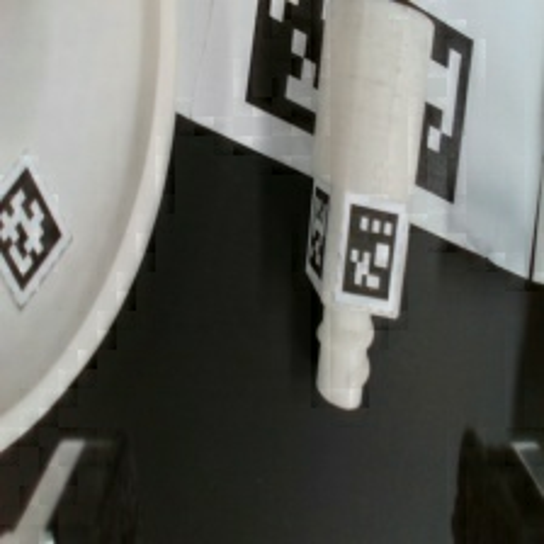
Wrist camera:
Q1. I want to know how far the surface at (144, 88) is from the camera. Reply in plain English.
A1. The camera is 16.1 cm from the surface at (144, 88).

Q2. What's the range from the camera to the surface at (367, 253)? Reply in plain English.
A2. 15.1 cm or so.

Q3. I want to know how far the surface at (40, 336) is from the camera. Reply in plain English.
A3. The surface at (40, 336) sits about 15.6 cm away.

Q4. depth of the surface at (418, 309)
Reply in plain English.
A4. Somewhere near 19.4 cm.

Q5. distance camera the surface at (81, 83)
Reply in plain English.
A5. Maybe 15.9 cm.

